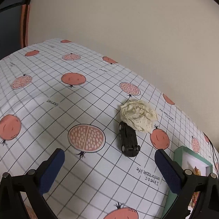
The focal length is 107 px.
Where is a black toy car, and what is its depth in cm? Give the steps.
Position in the image: (128, 140)
Opposite edges: (128, 125), (131, 157)
Apparent size = sqrt((131 - 128)^2 + (157 - 125)^2) = 32 px
Real size ≈ 6.1 cm
Depth = focal length * real size / apparent size = 107 * 6.1 / 32 = 20.4 cm
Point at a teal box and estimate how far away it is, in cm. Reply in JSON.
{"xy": [179, 150], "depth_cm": 22.4}
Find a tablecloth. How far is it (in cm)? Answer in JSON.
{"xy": [40, 107], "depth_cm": 19.9}
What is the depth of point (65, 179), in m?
0.145
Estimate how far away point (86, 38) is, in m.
0.405
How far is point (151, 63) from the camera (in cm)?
35.4
